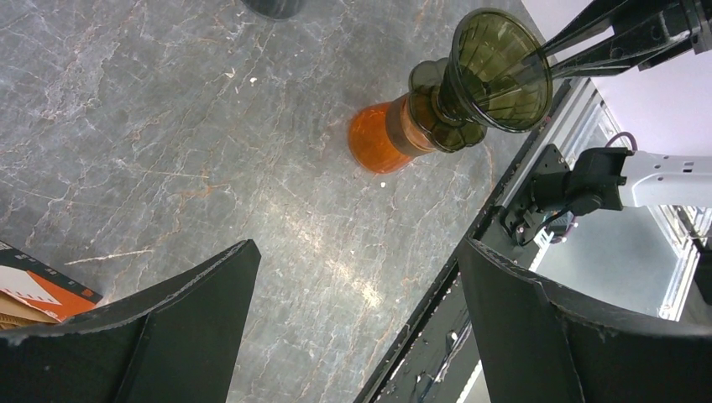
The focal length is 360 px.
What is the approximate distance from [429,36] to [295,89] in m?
0.239

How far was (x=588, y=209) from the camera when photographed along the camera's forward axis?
0.522 meters

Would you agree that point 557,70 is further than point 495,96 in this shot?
No

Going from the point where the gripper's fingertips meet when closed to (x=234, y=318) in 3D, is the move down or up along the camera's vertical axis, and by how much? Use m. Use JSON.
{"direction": "down", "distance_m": 0.020}

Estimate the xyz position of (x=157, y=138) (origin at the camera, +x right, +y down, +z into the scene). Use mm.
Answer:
(-205, -64, 361)

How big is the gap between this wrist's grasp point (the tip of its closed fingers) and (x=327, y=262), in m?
0.296

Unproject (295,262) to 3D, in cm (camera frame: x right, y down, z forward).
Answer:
(-7.6, 6.9, 41.9)

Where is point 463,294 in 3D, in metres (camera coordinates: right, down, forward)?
(0.149, 0.135, 0.533)

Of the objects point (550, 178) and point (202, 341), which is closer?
point (202, 341)

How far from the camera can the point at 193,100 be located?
1.245ft

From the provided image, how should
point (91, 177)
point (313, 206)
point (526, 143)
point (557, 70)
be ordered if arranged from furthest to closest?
point (526, 143), point (313, 206), point (91, 177), point (557, 70)

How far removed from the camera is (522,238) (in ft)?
1.939

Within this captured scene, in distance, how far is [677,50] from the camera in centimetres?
26.8

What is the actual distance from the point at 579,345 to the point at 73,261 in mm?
393

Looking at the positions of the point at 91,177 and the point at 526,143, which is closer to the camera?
the point at 91,177

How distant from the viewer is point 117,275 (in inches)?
13.25

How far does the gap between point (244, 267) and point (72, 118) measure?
1.028 ft

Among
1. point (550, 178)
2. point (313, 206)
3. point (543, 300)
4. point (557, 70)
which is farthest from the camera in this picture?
point (550, 178)

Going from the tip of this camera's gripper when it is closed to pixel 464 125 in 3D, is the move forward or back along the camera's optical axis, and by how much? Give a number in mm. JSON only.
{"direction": "forward", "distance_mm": 176}

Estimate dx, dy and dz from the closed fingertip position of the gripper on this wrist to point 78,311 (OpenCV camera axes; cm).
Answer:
(-19.9, 5.9, 10.5)

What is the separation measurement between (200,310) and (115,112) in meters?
0.337

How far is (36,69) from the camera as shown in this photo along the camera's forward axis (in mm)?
319

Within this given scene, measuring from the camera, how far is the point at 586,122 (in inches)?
28.23

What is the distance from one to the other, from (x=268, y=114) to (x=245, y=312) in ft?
1.059

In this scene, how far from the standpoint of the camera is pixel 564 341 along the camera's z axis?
0.072m

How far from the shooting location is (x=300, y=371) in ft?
1.351

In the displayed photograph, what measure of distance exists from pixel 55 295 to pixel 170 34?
0.269 meters
